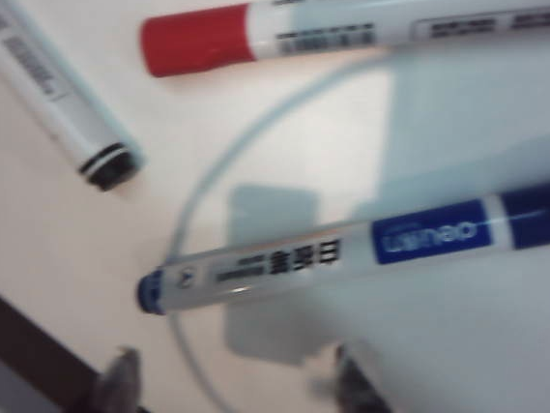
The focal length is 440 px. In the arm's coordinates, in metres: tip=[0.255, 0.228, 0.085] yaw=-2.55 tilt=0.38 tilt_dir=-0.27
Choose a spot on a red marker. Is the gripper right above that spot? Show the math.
Red marker: at (352, 30)
Where the gripper would land: (282, 277)
Offset right in the picture ≈ 0.017 m
Offset up in the picture ≈ 0.068 m
Picture right, in the arm's axes = (cos(yaw), sin(yaw)) = (cos(-2.55), sin(-2.55)) = (-0.830, -0.558)
Picture up, in the arm's axes = (-sin(yaw), cos(yaw)) = (0.558, -0.830)
Move = offset right * picture right + offset up * picture up = 0.017 * (-0.830, -0.558) + 0.068 * (0.558, -0.830) = (0.024, -0.066) m
Goal = tip + move = (0.255, 0.228) + (0.024, -0.066) = (0.279, 0.162) m
Length of the move = sqrt(0.024^2 + (-0.066)^2) = 0.070 m
Lined up (within 0.02 m)? 0.070 >= 0.02, so no
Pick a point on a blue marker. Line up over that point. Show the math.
Blue marker: at (352, 258)
Where the gripper would land: (282, 277)
Offset right in the picture ≈ 0.020 m
Offset up in the picture ≈ 0.008 m
Picture right, in the arm's axes = (cos(yaw), sin(yaw)) = (cos(-2.55), sin(-2.55)) = (-0.830, -0.558)
Picture up, in the arm's axes = (-sin(yaw), cos(yaw)) = (0.558, -0.830)
Move = offset right * picture right + offset up * picture up = 0.020 * (-0.830, -0.558) + 0.008 * (0.558, -0.830) = (-0.012, -0.018) m
Goal = tip + move = (0.255, 0.228) + (-0.012, -0.018) = (0.243, 0.210) m
Length of the move = sqrt((-0.012)^2 + (-0.018)^2) = 0.022 m
Lined up to begin with (within 0.02 m)? 0.022 >= 0.02, so no
